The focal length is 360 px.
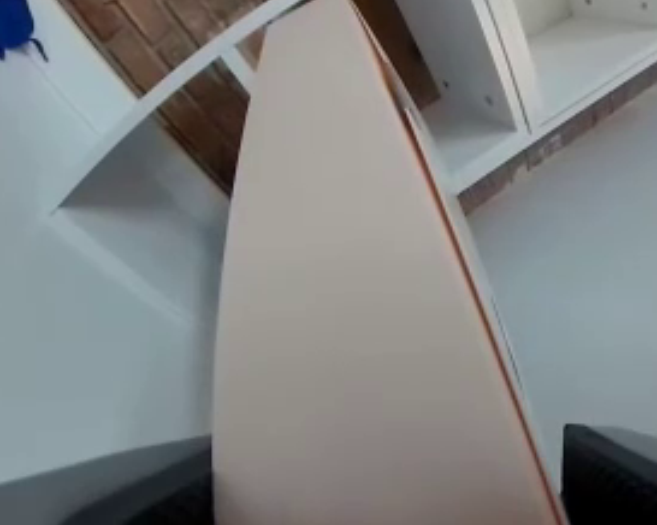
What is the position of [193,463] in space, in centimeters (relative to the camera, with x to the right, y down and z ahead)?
(-3.4, 4.8, 8.2)

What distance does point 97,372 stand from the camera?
0.311 metres

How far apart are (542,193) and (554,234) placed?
0.135m

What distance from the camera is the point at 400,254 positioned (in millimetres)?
93

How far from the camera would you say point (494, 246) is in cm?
71.5

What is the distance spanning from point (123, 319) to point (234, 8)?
47.6cm

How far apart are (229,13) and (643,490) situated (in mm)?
682

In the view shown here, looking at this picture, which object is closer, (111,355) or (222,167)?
(111,355)

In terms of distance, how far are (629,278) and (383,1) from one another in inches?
25.46

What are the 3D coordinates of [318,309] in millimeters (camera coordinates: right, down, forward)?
(-3, 12, 96)

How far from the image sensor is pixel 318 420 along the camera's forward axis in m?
0.079

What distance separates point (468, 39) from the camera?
36.1cm

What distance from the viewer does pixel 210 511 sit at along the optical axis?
0.264 ft

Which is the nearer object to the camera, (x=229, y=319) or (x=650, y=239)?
(x=229, y=319)

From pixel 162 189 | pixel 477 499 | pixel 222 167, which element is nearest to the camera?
pixel 477 499

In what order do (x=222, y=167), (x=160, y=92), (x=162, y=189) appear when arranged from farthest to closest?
(x=222, y=167), (x=162, y=189), (x=160, y=92)

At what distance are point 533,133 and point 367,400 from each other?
450mm

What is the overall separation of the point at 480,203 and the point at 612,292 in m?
0.399

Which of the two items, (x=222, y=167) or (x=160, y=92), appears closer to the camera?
(x=160, y=92)

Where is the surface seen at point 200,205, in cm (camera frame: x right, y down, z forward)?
(-21.3, -9.2, 61.0)

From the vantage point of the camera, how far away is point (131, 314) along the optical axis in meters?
0.391

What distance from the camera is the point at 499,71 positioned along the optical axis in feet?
1.137

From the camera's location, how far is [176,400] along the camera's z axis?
14.41 inches
